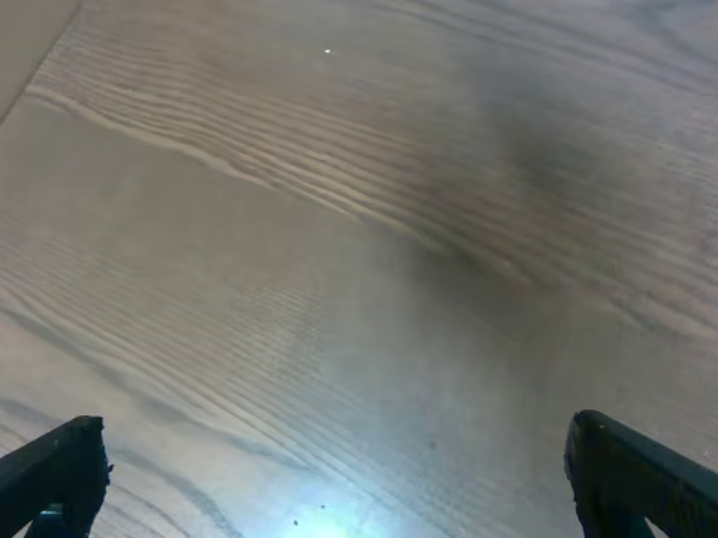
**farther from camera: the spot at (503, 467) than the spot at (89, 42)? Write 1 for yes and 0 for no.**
0

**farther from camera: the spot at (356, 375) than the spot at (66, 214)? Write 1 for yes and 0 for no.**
0

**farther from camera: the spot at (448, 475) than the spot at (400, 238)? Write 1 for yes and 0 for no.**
0

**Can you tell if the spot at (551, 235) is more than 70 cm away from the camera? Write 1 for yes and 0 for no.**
0

